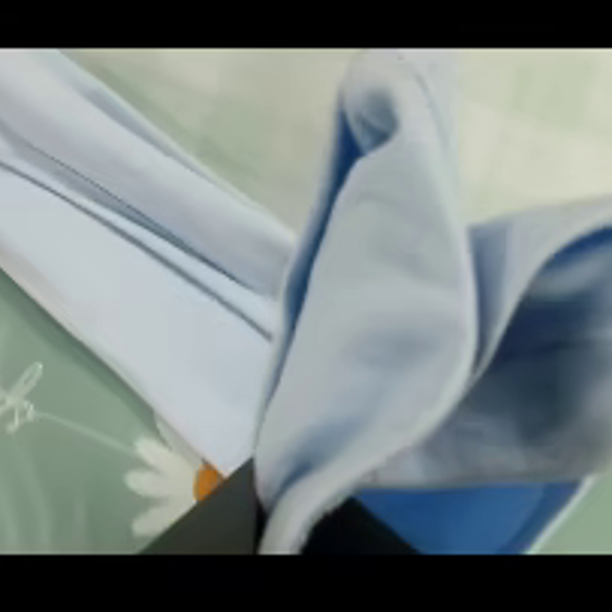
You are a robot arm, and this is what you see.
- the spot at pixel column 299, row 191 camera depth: 0.41 metres
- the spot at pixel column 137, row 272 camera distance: 0.39 metres
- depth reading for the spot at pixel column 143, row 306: 0.39 metres
